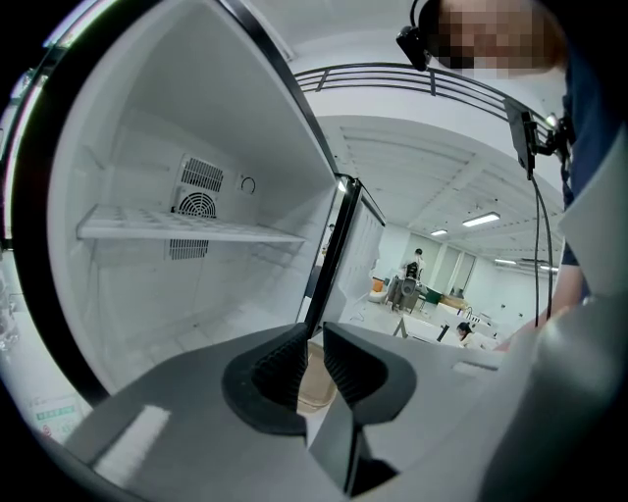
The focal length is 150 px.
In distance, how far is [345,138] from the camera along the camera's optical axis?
1.963 meters

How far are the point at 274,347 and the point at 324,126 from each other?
223.2 cm

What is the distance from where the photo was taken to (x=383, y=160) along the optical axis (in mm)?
2198

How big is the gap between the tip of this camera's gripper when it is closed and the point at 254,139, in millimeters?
265

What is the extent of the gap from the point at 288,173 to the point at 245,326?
399 millimetres

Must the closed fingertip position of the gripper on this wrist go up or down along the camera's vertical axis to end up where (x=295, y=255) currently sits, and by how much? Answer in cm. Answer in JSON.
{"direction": "up", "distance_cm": 4.2}

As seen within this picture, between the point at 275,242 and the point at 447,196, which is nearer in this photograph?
the point at 275,242

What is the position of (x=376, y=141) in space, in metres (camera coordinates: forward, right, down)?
(1.793, 0.924, -1.605)

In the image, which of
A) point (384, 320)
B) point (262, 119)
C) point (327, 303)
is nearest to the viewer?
point (262, 119)

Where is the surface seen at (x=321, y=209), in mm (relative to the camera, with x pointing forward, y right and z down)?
(343, 19, -98)

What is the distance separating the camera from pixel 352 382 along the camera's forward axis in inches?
2.78

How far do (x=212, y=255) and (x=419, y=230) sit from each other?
6812 millimetres

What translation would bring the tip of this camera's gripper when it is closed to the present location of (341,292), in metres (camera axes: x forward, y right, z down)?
(0.270, 0.068, 0.058)

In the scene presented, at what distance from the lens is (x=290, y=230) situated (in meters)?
0.368

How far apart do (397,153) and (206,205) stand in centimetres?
261.1

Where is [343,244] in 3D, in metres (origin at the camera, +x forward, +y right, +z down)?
(0.349, 0.073, -0.014)

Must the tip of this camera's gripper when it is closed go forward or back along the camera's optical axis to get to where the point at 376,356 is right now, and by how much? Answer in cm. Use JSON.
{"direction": "back", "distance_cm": 5.0}

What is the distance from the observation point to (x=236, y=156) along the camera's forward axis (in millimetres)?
264

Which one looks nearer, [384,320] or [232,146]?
[232,146]

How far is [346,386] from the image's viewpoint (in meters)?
0.075

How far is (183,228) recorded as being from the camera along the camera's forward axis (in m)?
0.108

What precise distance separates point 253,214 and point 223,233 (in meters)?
0.266

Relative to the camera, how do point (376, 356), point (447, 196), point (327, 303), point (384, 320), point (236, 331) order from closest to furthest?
point (376, 356)
point (236, 331)
point (327, 303)
point (447, 196)
point (384, 320)

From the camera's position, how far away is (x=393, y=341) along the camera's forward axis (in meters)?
0.071

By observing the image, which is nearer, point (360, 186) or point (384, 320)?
point (360, 186)

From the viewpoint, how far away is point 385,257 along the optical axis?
5.638m

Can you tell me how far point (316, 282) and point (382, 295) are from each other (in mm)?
4081
